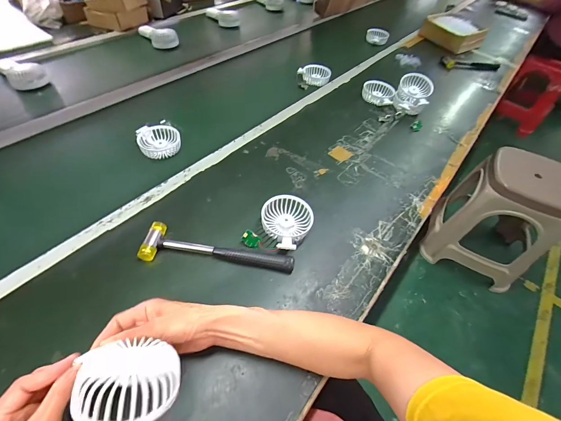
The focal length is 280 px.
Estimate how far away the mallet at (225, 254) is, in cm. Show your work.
Endpoints: (140, 246), (294, 260)
Real size ≈ 24.9 cm
Size in the image = √((294 - 140)² + (260 - 246)²) = 155 px
Depth = focal length × real size / size in the image = 280 × 24.9 / 155 = 45.0 cm
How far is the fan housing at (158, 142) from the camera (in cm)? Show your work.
Endpoints: (136, 142), (181, 142)
Real size ≈ 10.4 cm
Size in the image = 181 - 136 = 45 px
Depth = focal length × real size / size in the image = 280 × 10.4 / 45 = 64.7 cm
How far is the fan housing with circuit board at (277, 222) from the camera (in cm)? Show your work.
Endpoints: (244, 232), (308, 232)
Real size ≈ 11.4 cm
Size in the image = 308 - 244 = 64 px
Depth = focal length × real size / size in the image = 280 × 11.4 / 64 = 49.9 cm
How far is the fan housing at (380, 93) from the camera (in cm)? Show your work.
Endpoints: (361, 93), (395, 93)
Real size ≈ 9.9 cm
Size in the image = 395 - 361 = 34 px
Depth = focal length × real size / size in the image = 280 × 9.9 / 34 = 81.5 cm
